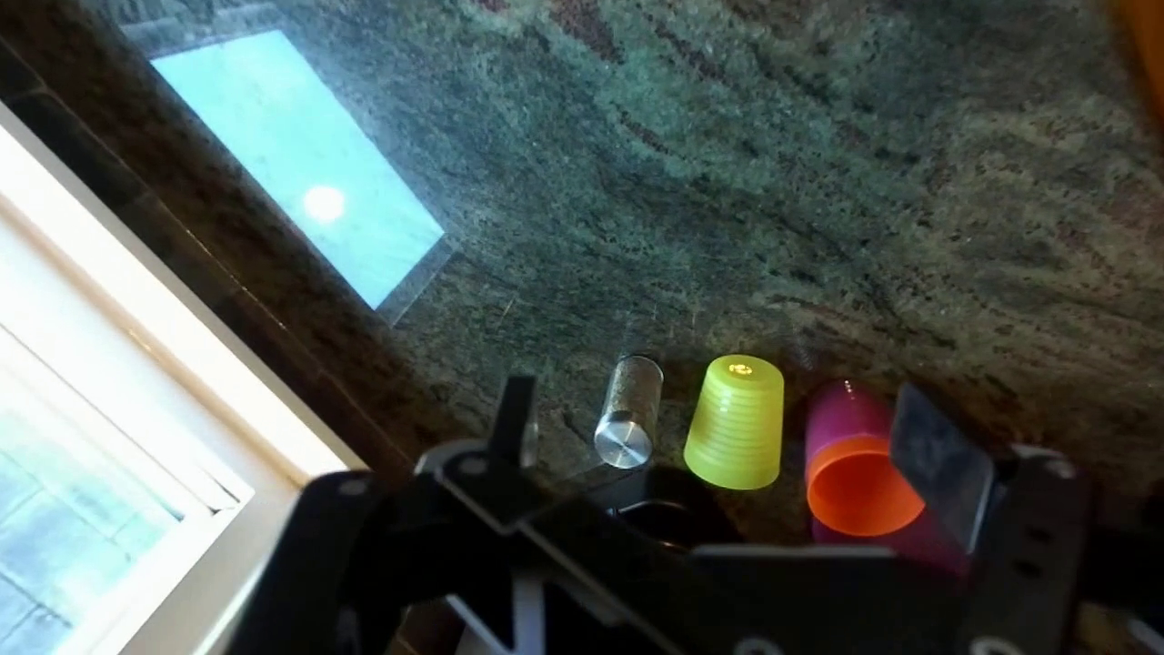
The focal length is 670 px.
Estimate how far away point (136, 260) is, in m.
0.515
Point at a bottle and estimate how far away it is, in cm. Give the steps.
Position in the image: (632, 405)
Edges: (603, 407), (656, 417)
Size in the image = sqrt((656 - 603)^2 + (417 - 407)^2) = 54 px
True size: about 4.1 cm
Depth = focal length * true size / size in the image = 670 * 4.1 / 54 = 50.9 cm
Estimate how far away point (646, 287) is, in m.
0.523
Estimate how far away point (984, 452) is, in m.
0.125
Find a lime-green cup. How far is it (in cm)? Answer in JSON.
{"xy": [737, 422], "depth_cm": 49.6}
